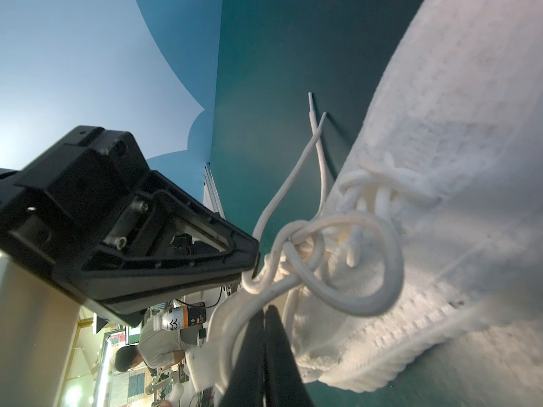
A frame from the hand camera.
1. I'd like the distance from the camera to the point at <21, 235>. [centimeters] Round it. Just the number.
9
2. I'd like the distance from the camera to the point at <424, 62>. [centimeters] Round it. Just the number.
9
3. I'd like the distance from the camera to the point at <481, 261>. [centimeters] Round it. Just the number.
8
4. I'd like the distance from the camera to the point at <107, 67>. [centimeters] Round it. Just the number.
51
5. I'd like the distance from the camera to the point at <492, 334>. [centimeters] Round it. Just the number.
10
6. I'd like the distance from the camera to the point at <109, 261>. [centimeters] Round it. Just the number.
10
